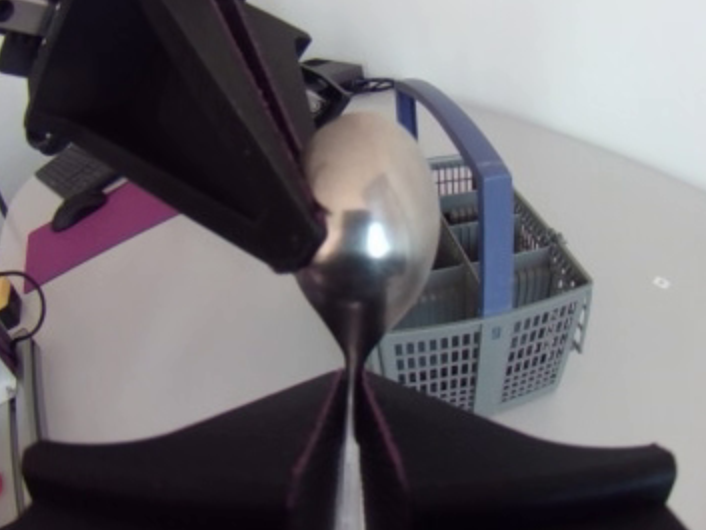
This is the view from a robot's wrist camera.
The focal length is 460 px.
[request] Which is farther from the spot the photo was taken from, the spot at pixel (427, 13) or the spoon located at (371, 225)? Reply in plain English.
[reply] I'd go with the spot at pixel (427, 13).
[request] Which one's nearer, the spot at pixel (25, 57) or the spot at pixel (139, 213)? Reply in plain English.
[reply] Looks like the spot at pixel (25, 57).
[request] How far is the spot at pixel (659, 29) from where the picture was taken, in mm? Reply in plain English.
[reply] The depth is 494 mm.
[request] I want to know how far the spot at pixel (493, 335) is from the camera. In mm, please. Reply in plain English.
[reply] Looks like 265 mm.
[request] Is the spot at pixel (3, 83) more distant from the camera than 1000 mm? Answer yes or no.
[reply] yes
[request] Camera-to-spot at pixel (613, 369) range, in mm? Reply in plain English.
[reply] Roughly 345 mm.
